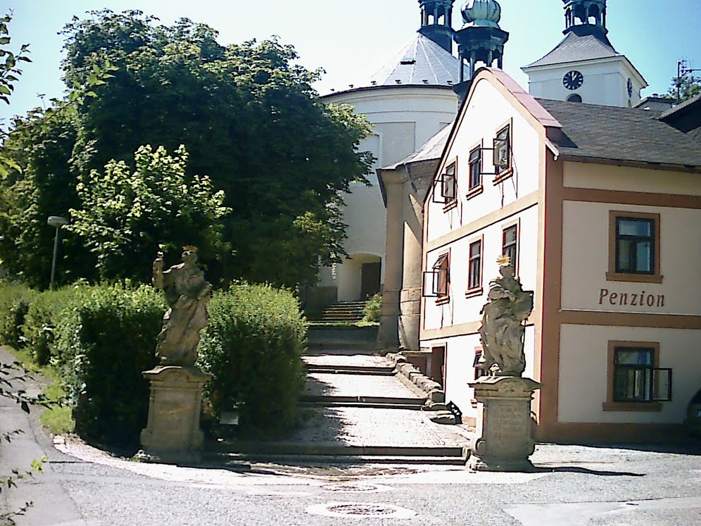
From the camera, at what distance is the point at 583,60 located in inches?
2187

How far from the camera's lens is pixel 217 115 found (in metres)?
29.7

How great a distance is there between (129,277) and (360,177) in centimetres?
1657

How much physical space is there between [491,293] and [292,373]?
4.48m

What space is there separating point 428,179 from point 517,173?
33.6 feet

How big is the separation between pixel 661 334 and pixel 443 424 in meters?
5.29

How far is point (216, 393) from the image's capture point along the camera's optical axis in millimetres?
17294

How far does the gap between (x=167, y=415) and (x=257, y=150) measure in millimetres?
17419

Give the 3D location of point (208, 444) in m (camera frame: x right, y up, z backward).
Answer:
(-2.52, -3.23, -16.07)

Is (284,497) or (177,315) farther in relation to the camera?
(177,315)

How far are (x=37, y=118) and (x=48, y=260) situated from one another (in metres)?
26.8

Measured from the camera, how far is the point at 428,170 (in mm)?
31769

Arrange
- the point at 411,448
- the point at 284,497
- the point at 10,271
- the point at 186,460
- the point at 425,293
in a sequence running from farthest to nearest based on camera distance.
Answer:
the point at 425,293
the point at 411,448
the point at 186,460
the point at 284,497
the point at 10,271

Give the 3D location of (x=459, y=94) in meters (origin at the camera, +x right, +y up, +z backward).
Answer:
(4.52, 6.98, -37.35)

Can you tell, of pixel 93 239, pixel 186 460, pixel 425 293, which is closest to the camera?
pixel 186 460

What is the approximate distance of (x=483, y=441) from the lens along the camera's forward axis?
15.0 metres

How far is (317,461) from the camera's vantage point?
53.2 feet

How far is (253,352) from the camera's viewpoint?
17373mm

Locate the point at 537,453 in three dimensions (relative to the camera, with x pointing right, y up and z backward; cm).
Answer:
(357, -364, -1725)

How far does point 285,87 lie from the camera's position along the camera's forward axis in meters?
32.0

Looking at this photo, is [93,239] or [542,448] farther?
[93,239]

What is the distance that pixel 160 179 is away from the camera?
21.1 m

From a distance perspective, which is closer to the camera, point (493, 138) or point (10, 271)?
point (10, 271)
